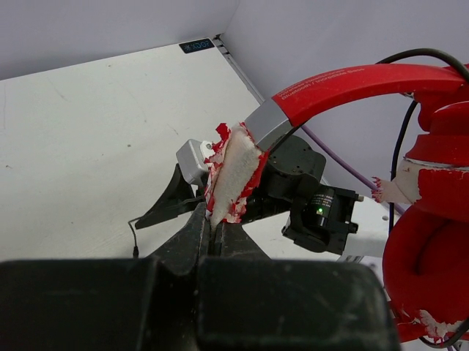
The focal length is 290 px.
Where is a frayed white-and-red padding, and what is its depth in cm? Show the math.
Position in the image: (237, 164)
Edges: (215, 227), (246, 128)
Size in pixels = √((246 - 215)² + (227 - 128)²) = 104 px
Real size ≈ 4.0 cm
Distance = focal length · real size / size in pixels = 290 · 4.0 / 104 = 11.2 cm
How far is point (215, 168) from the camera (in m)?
0.114
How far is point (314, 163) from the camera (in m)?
0.309
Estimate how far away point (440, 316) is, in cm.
13.5
